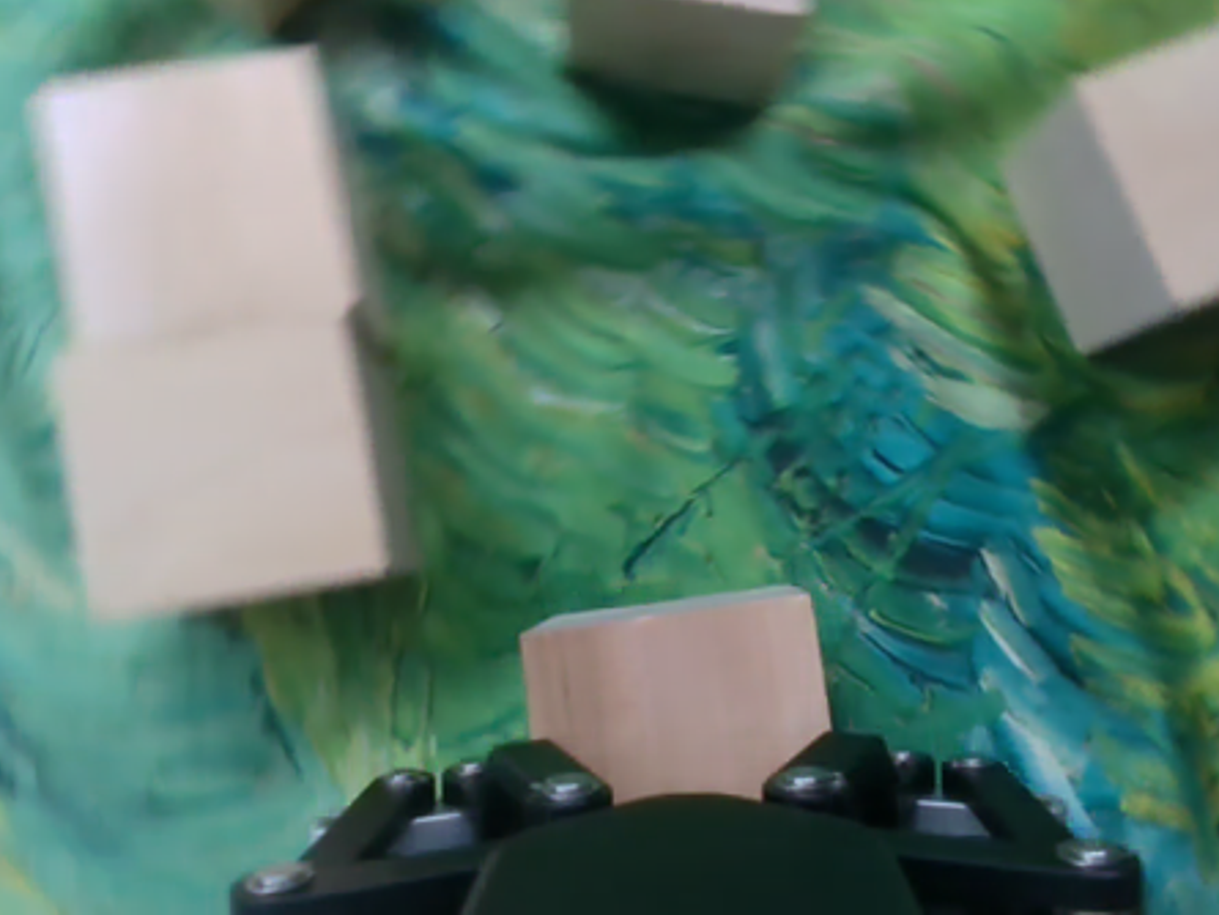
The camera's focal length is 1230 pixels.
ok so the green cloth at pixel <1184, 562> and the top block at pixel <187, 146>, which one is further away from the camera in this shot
green cloth
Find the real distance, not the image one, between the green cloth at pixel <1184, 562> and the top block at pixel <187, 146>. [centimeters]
27.4
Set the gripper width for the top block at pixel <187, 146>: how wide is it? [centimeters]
6.0
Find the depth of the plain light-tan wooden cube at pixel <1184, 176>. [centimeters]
29.8
